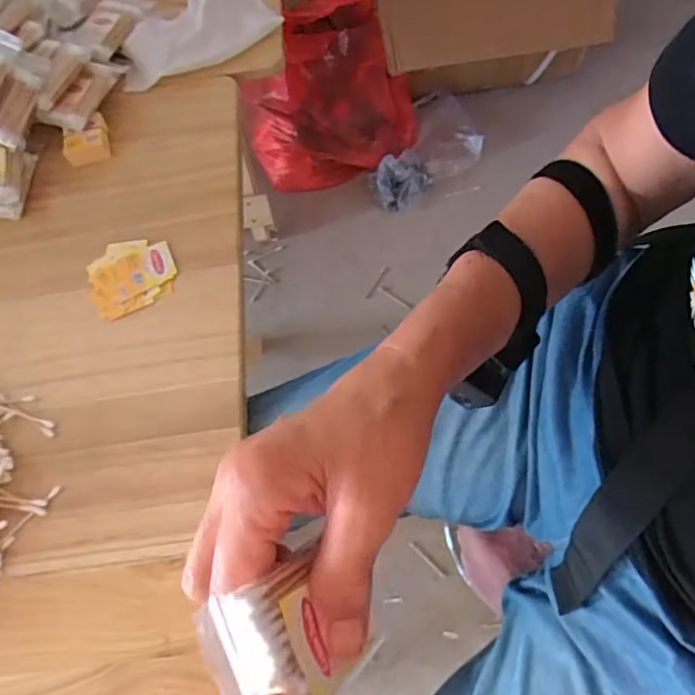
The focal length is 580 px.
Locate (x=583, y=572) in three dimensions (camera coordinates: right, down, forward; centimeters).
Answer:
(15.1, 14.3, 36.4)

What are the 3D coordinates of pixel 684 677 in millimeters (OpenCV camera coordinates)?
(192, 188, 320)

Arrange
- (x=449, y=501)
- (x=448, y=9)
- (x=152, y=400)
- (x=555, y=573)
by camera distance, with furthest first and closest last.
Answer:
(x=448, y=9)
(x=152, y=400)
(x=449, y=501)
(x=555, y=573)

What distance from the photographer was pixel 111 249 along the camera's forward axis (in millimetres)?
581

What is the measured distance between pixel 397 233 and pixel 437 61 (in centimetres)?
31.7

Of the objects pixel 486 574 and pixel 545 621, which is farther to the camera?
pixel 486 574

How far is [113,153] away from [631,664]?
2.087ft

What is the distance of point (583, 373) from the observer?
1.244 feet

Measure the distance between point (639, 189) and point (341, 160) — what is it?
0.902 meters

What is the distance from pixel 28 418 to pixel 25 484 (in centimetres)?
5.6

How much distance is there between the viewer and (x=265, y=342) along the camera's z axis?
1.077 meters

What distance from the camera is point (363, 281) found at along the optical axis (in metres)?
1.101

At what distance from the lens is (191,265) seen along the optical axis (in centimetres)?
56.5

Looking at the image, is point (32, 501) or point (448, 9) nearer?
point (32, 501)

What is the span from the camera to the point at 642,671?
1.138 ft

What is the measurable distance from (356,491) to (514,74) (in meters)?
1.086

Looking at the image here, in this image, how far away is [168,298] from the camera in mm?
553

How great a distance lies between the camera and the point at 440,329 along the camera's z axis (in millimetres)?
259

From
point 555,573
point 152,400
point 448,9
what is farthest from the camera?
point 448,9

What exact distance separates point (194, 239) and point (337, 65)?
62.2cm

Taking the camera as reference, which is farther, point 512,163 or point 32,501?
point 512,163

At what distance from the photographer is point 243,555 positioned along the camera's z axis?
0.742 feet

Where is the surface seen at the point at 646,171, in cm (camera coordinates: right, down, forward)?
(16.9, -10.0, 30.3)
